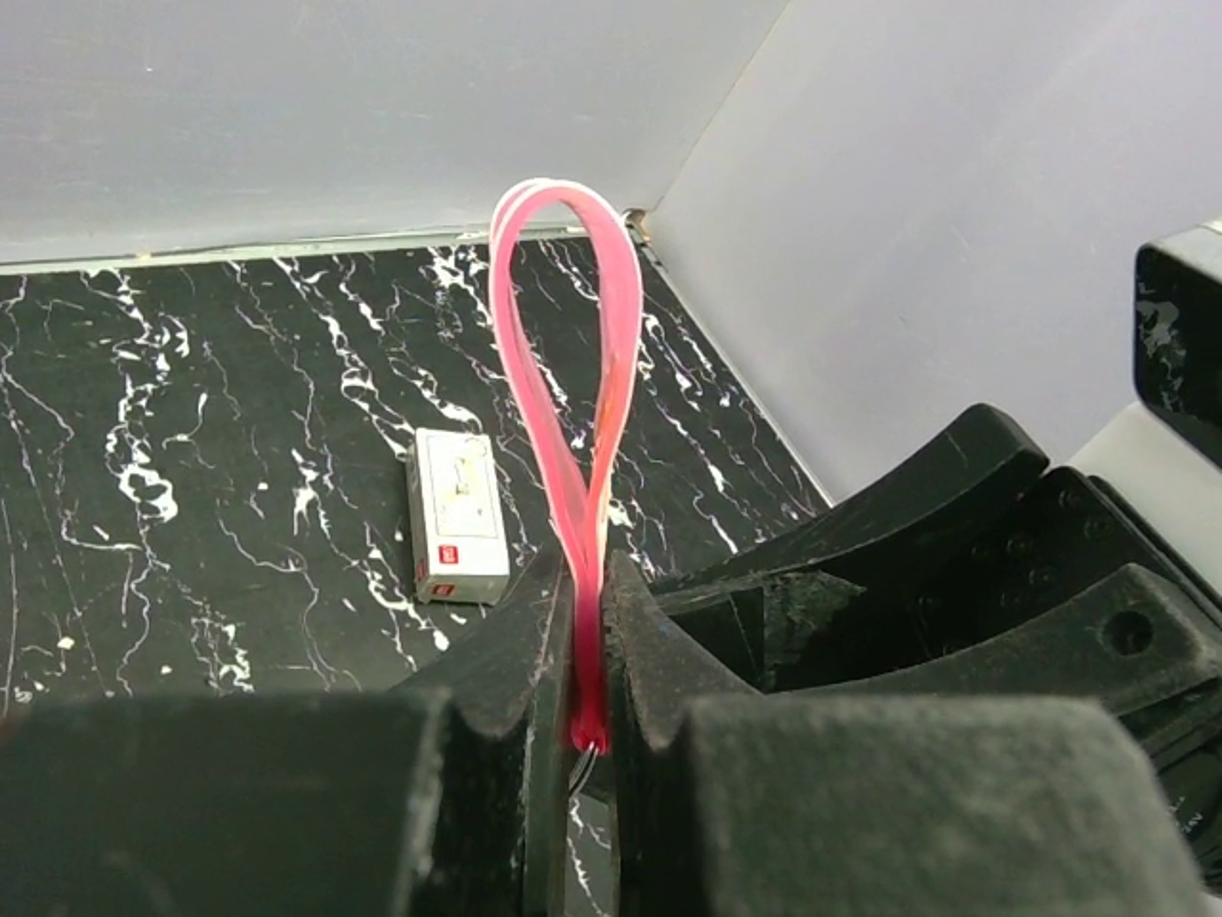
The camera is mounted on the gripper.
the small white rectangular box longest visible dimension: 116 mm
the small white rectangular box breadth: 58 mm
